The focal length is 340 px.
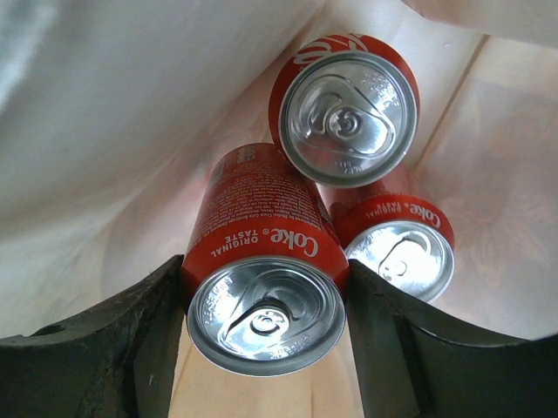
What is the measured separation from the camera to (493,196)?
7.15 inches

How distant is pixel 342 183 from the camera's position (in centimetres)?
15.1

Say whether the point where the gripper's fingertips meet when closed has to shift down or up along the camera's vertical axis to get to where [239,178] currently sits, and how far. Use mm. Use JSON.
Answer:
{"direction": "up", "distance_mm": 35}

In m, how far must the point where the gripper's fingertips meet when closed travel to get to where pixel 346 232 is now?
0.040

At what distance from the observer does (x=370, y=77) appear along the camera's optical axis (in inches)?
5.12

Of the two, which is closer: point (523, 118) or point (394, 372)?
point (394, 372)

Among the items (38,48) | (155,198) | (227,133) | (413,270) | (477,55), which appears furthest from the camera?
(155,198)

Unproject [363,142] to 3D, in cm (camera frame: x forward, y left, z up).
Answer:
(14.0, -3.5, 2.9)

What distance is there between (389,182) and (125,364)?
0.457 ft

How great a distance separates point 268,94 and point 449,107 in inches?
4.84

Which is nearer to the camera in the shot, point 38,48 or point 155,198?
point 38,48

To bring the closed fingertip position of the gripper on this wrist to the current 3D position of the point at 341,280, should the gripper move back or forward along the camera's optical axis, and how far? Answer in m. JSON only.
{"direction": "back", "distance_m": 0.032}

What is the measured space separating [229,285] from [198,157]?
0.580 ft

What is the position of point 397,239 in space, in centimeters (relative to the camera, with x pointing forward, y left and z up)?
(15.7, -5.5, -1.3)

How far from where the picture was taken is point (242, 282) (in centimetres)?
11.1

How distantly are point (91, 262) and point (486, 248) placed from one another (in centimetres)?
32.6

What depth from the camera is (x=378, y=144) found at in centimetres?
14.1

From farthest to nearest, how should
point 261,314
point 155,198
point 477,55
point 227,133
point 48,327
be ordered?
point 155,198
point 227,133
point 477,55
point 261,314
point 48,327

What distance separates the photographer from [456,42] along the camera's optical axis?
21.2 centimetres

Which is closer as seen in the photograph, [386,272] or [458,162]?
[386,272]

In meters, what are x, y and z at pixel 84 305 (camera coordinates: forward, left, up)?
(0.348, 0.200, -0.096)

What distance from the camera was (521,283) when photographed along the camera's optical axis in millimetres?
155

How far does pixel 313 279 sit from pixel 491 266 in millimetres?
116

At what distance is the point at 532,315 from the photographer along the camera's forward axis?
0.483ft

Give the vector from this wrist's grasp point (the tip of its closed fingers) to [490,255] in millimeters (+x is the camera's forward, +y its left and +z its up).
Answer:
(27, -114, -3)

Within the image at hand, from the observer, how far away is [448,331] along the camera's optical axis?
0.226ft

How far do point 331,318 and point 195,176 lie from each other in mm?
191
